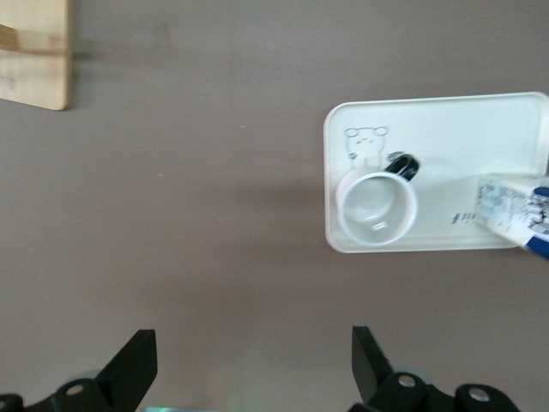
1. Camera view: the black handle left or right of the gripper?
right
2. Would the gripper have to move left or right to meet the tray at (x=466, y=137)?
right
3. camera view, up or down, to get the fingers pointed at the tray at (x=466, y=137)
up
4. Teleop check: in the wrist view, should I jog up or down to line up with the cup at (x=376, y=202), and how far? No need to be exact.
up: 4 cm
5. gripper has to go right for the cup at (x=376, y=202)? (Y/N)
Y
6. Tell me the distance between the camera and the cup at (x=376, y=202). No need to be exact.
49 cm
